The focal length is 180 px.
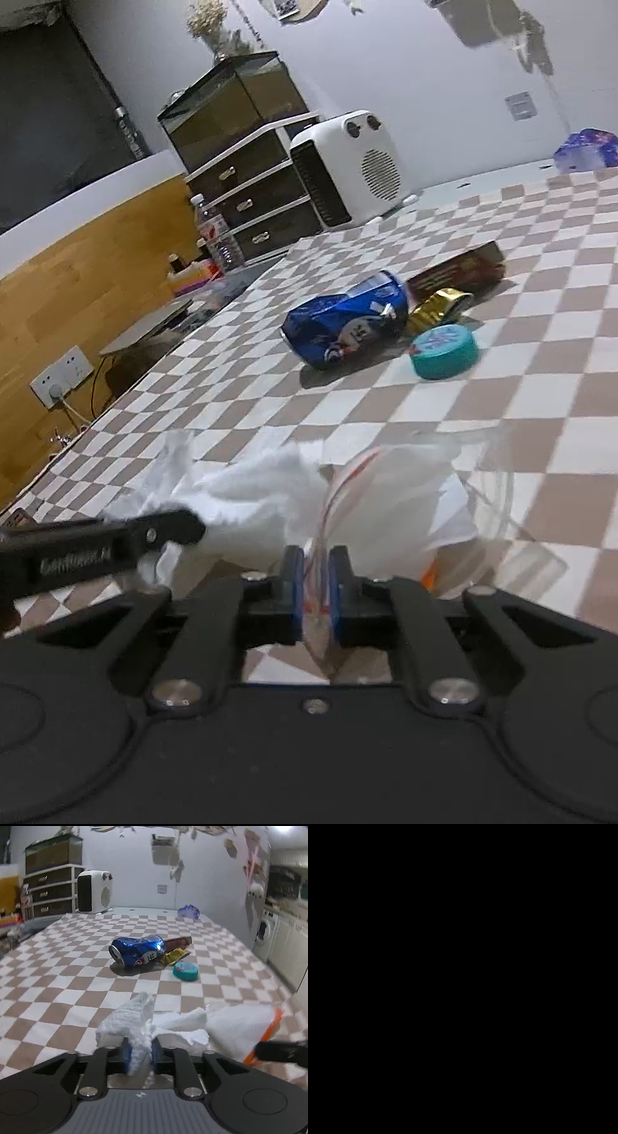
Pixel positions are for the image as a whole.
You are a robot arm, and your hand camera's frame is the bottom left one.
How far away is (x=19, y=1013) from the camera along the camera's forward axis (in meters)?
0.208

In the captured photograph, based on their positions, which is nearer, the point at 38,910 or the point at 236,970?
the point at 236,970

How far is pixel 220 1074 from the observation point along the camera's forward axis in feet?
0.218

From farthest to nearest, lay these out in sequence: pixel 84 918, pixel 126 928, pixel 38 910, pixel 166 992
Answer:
pixel 38 910, pixel 84 918, pixel 126 928, pixel 166 992

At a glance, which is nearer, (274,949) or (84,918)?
(84,918)

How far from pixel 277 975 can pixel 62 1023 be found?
2696mm

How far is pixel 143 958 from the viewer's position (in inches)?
12.85

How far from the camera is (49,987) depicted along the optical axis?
272 millimetres

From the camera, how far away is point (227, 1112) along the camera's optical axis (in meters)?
0.042

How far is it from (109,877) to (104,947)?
0.578 metres

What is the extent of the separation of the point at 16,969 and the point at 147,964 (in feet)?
1.009

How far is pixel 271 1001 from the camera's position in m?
0.285

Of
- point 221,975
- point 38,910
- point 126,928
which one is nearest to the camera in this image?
point 221,975

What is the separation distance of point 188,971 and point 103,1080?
27.6cm

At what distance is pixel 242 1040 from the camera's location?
0.164 meters

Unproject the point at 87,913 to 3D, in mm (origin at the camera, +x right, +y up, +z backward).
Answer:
(-297, 313, -738)

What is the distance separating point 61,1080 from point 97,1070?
1.8 centimetres

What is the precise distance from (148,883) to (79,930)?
1.943 ft

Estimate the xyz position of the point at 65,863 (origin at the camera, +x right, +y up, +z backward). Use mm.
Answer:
(-440, 629, -686)

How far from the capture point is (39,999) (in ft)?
0.793

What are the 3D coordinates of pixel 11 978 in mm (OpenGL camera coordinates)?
(-303, 13, -290)

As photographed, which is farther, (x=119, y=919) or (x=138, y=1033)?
(x=119, y=919)

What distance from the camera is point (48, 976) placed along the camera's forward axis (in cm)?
30.0
